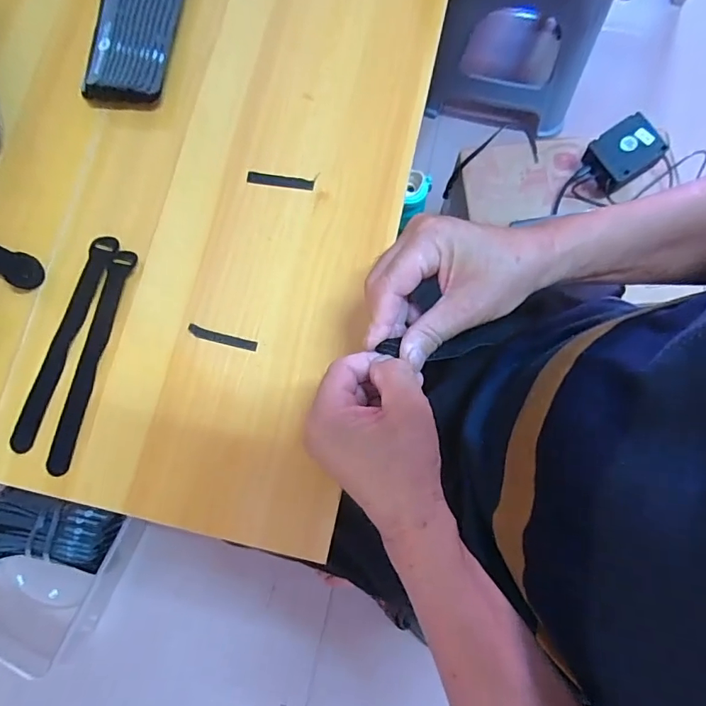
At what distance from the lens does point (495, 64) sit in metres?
1.182

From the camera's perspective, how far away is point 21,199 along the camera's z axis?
0.428 m

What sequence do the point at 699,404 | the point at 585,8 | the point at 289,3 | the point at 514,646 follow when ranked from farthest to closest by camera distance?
1. the point at 585,8
2. the point at 289,3
3. the point at 514,646
4. the point at 699,404

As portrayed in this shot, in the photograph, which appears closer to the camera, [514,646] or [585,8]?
[514,646]

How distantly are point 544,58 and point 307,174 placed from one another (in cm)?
98.5

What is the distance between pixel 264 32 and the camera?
0.486 m

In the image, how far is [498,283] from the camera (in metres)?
0.305

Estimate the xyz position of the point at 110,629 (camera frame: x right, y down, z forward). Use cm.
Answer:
(-41.7, 47.5, 74.5)

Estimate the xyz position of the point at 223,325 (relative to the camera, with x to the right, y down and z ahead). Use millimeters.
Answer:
(-113, -22, 403)

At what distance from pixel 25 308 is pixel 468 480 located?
16.37 inches

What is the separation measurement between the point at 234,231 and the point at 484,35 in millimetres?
992

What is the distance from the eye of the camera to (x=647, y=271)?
1.140 feet

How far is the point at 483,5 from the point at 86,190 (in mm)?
733

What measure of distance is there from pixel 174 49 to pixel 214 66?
0.050 meters

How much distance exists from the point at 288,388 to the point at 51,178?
306 mm

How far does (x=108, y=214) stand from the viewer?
428mm

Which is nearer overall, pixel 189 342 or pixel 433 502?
pixel 433 502

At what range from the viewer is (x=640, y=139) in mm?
698

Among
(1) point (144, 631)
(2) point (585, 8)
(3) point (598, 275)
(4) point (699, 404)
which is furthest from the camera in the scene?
(2) point (585, 8)

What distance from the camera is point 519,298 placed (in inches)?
12.50

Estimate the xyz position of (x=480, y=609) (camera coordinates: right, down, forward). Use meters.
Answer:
(0.071, 0.145, 0.257)

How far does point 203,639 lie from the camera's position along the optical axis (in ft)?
2.464

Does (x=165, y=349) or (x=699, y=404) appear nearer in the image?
(x=699, y=404)
